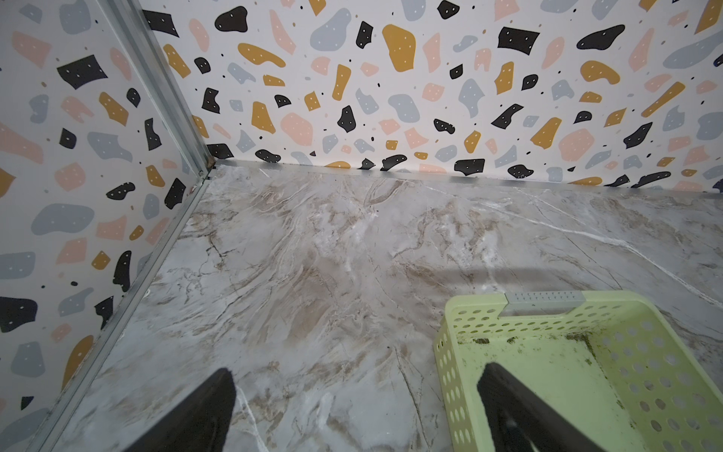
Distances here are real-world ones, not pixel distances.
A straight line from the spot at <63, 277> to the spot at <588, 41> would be 72.3 centimeters long.
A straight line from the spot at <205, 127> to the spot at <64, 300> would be 31.2 centimeters long.
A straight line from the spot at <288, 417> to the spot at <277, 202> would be 28.8 centimeters long.
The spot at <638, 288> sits 35.0 centimeters from the camera.
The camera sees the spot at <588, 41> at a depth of 34.0 centimeters.
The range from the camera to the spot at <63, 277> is 30.1 centimeters.
